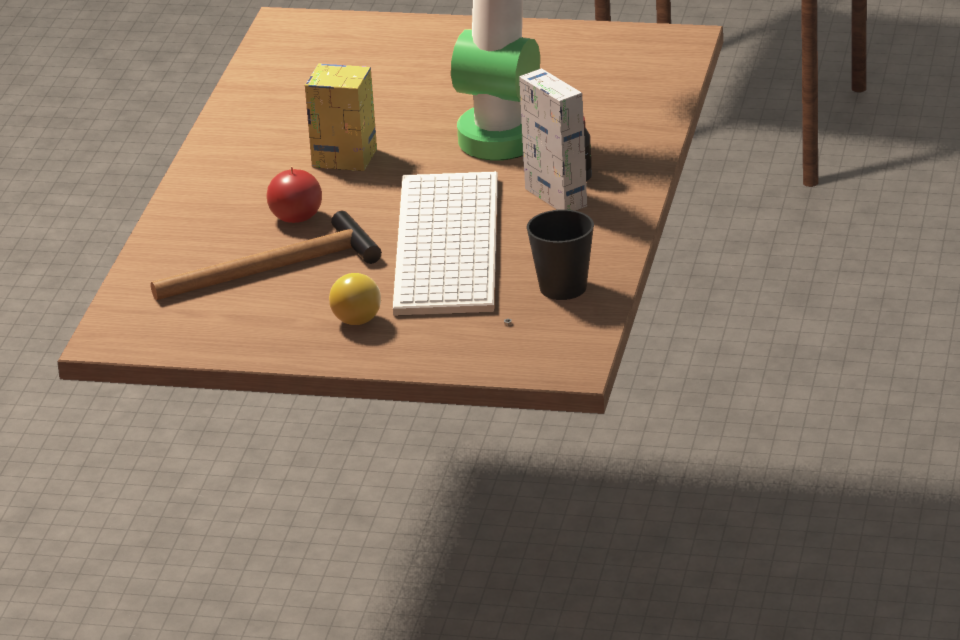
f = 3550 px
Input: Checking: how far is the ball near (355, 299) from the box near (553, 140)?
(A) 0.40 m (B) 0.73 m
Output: A
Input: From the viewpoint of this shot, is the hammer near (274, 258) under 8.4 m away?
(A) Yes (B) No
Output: A
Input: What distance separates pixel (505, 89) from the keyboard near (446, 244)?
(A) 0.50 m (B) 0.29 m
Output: B
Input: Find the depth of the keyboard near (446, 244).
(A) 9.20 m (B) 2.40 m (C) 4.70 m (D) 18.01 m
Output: C
